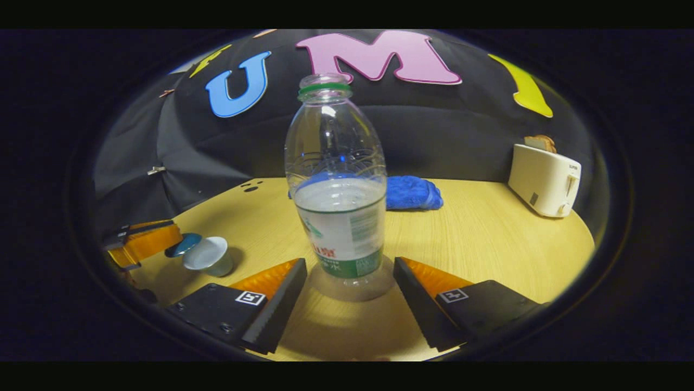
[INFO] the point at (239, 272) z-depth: 21.0 centimeters.
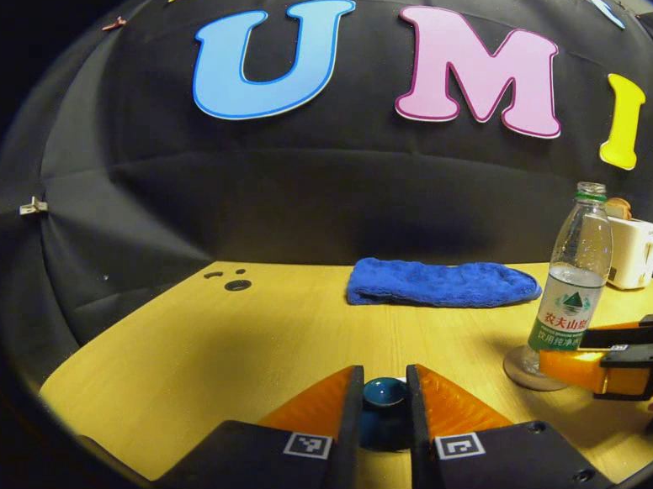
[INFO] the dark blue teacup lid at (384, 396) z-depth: 11.0 centimeters.
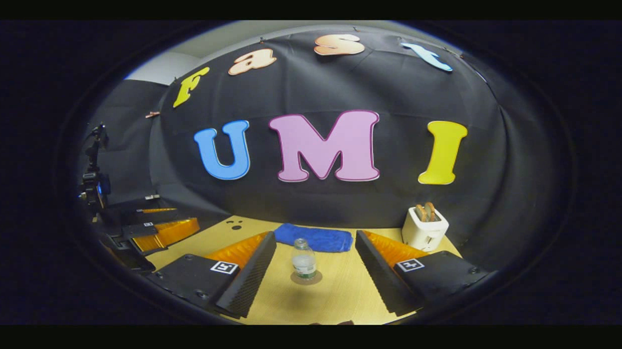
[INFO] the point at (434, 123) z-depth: 54.4 centimeters.
